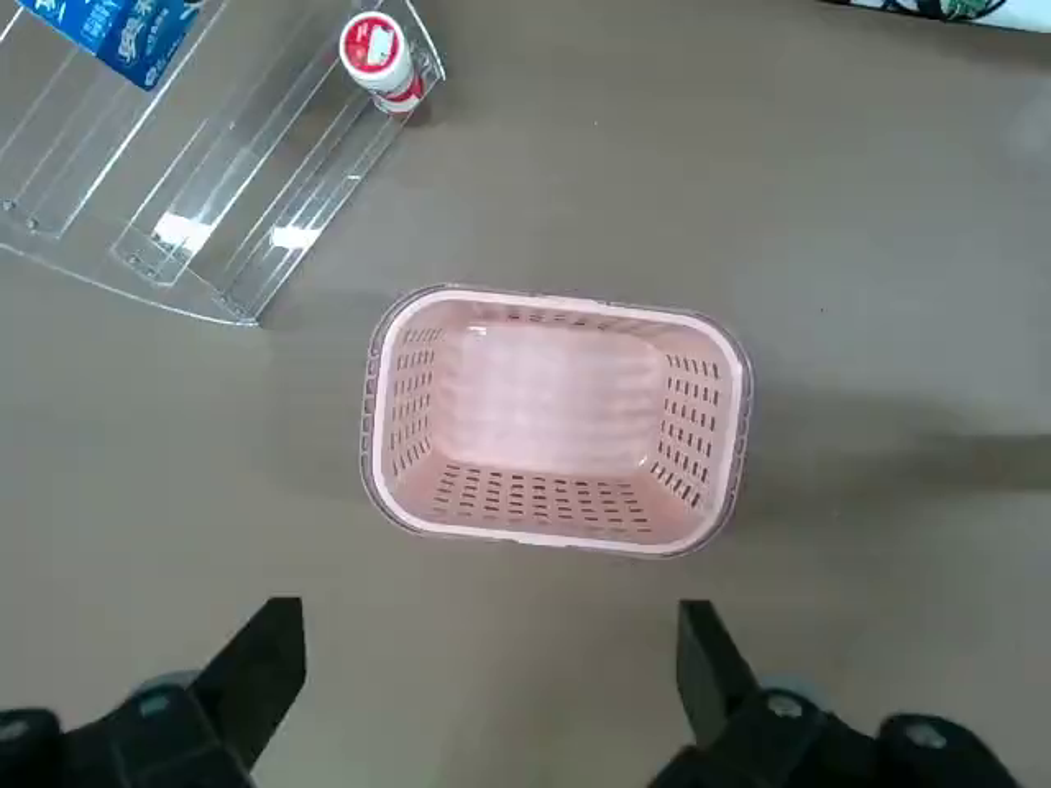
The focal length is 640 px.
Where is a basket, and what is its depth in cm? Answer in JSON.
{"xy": [559, 306], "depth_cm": 49.2}
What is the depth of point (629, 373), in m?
0.662
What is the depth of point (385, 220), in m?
0.644
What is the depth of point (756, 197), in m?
0.650
